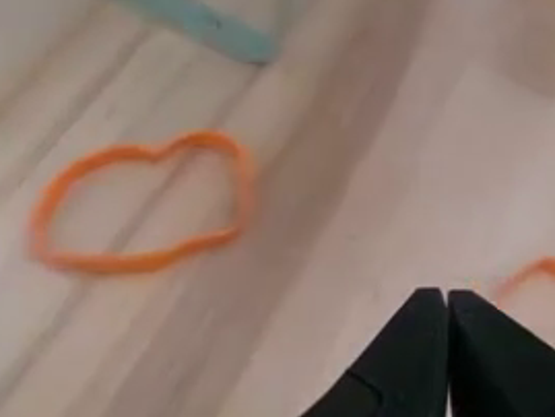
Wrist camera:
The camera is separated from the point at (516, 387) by 68 mm.
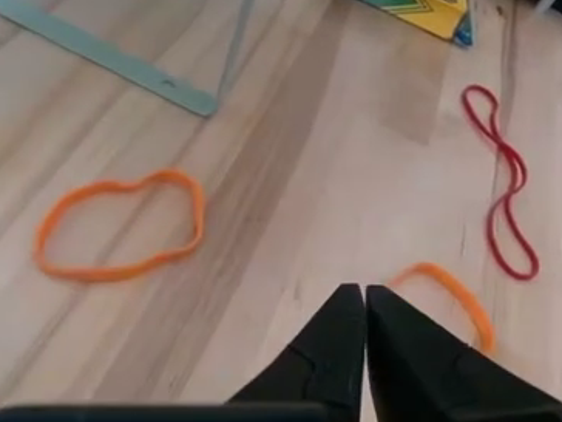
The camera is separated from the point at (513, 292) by 250 mm.
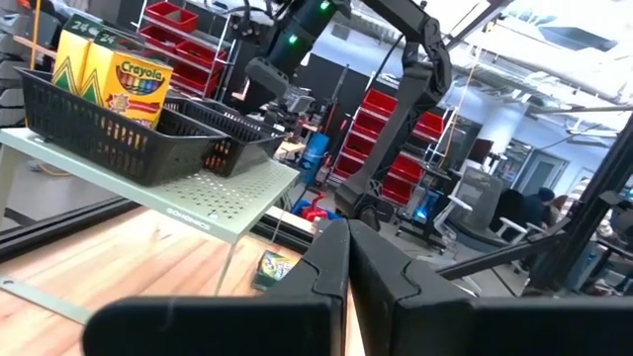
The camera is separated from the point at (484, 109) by 4147 mm.
